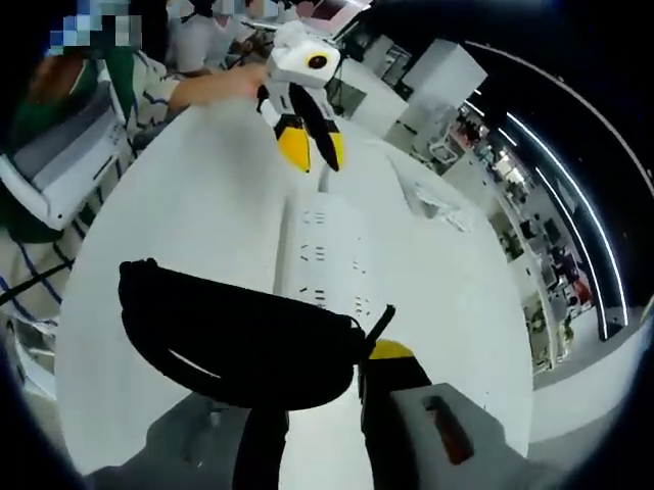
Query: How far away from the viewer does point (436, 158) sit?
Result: Around 104.5 in
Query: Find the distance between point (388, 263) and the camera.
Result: Around 11.7 in
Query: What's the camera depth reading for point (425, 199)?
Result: Around 16.7 in
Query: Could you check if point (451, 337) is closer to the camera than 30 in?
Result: Yes
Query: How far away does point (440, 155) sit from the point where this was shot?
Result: Around 102.6 in
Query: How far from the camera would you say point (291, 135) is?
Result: Around 7.0 in
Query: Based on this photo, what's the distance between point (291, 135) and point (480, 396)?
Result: Around 20.6 in
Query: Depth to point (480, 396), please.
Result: Around 10.2 in
